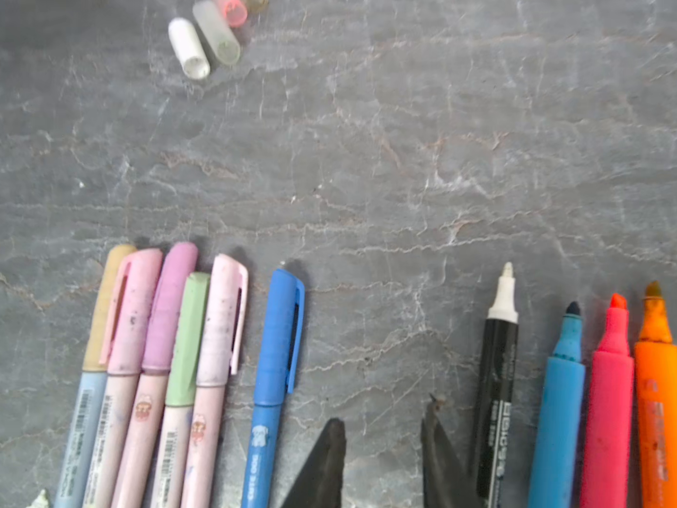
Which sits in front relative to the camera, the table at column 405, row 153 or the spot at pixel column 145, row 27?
The table at column 405, row 153
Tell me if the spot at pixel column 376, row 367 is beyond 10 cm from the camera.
Yes
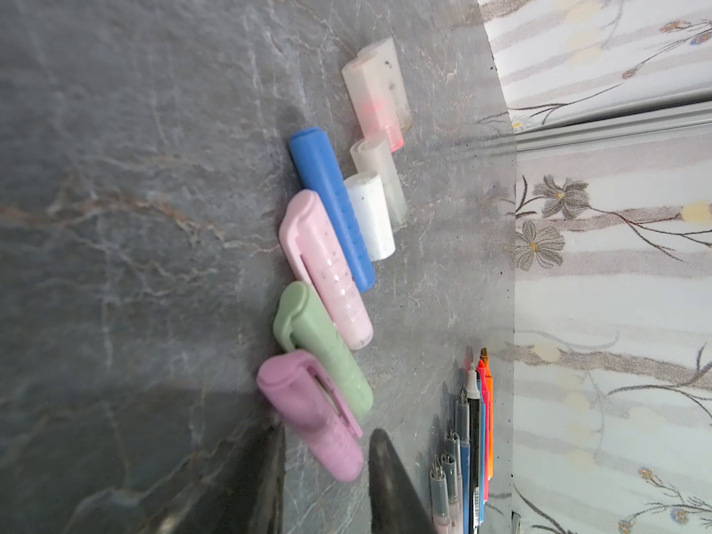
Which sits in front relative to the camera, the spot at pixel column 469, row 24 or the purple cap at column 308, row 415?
The purple cap at column 308, row 415
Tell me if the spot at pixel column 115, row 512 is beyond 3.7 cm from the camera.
Yes
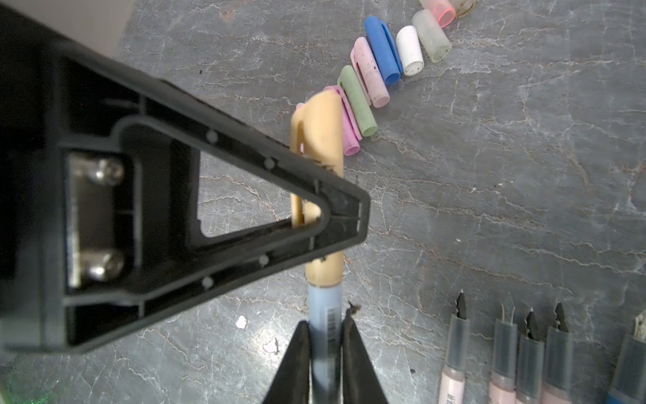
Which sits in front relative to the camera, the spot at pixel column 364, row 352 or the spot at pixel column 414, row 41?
The spot at pixel column 364, row 352
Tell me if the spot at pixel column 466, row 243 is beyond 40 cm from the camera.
No
